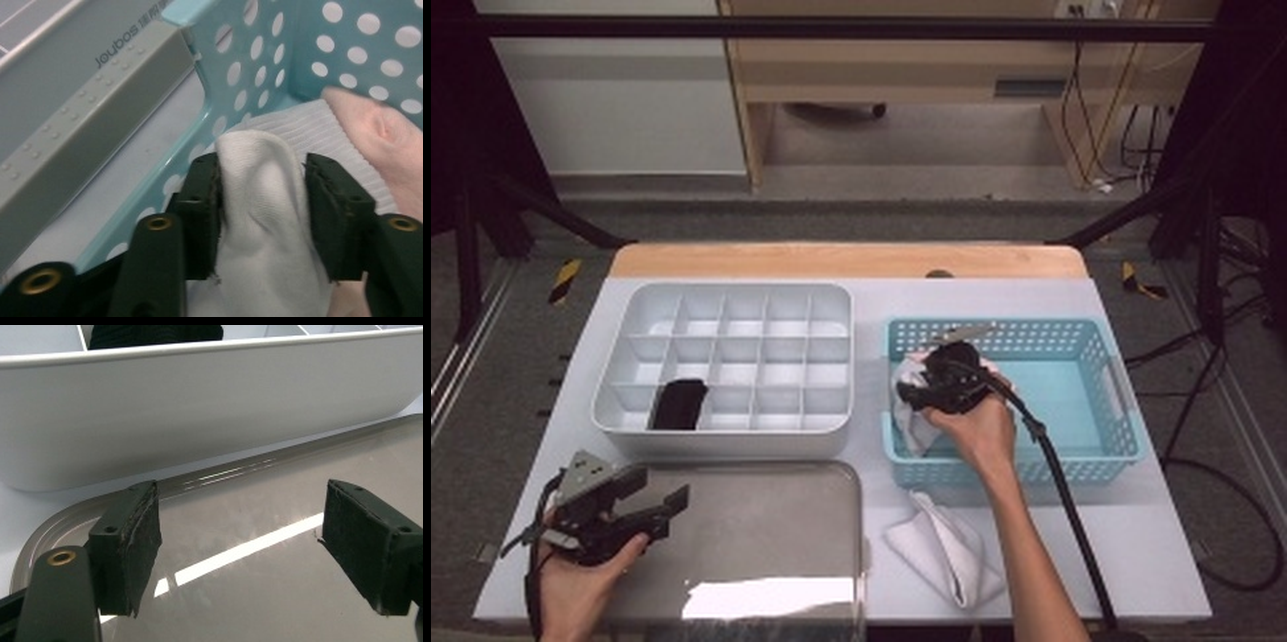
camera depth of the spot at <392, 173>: 4 inches
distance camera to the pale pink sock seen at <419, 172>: 4 inches
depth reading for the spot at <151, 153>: 6 inches
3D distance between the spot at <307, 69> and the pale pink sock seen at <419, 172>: 3 inches
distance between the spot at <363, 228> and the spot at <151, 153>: 5 inches
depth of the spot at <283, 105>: 6 inches
